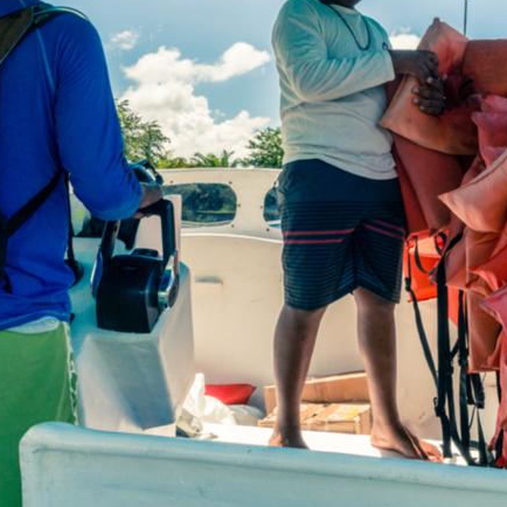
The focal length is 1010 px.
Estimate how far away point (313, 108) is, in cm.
309.8
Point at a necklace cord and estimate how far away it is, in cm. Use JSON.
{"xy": [352, 30], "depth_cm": 320.8}
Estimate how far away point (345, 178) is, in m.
3.07
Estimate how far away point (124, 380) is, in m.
2.66
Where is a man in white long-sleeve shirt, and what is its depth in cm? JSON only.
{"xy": [340, 178], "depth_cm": 306.7}
